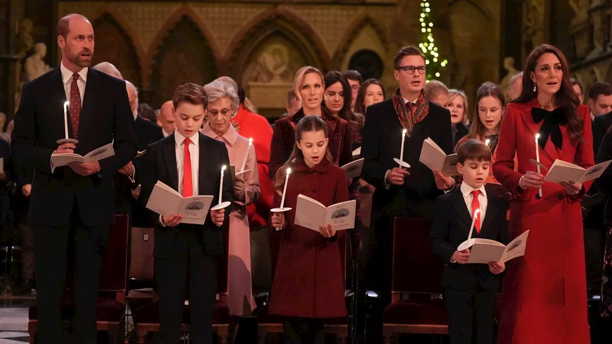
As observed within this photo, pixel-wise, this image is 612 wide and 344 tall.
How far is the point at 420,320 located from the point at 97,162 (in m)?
1.97

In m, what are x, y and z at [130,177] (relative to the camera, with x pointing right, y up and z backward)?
(-1.07, -0.04, -10.31)

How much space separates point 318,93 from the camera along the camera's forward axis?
10.2 meters

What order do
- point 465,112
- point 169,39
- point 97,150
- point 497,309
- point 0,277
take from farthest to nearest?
1. point 169,39
2. point 0,277
3. point 465,112
4. point 497,309
5. point 97,150

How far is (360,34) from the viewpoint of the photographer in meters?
27.7

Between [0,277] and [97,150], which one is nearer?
[97,150]

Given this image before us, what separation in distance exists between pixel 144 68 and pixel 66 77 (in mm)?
18848

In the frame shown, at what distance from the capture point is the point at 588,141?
8.62 metres

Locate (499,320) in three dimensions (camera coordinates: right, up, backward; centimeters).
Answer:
(105, -81, -923)

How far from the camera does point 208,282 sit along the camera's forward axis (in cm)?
845

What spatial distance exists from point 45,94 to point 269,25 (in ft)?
65.3

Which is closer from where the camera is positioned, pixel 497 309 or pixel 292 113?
pixel 497 309

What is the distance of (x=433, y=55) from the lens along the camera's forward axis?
2291cm

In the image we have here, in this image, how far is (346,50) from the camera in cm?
2761

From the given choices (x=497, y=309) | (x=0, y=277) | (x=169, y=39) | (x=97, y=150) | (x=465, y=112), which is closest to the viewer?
(x=97, y=150)

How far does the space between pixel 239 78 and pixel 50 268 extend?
20.0 meters

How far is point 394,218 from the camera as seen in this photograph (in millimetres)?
9703

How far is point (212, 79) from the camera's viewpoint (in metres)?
27.9

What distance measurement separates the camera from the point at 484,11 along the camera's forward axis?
2786cm

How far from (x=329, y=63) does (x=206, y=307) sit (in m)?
19.3

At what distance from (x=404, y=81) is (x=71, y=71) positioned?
2457mm

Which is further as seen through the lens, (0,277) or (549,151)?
(0,277)

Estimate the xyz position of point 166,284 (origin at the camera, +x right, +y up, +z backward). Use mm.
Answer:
(-690, -557, -8375)
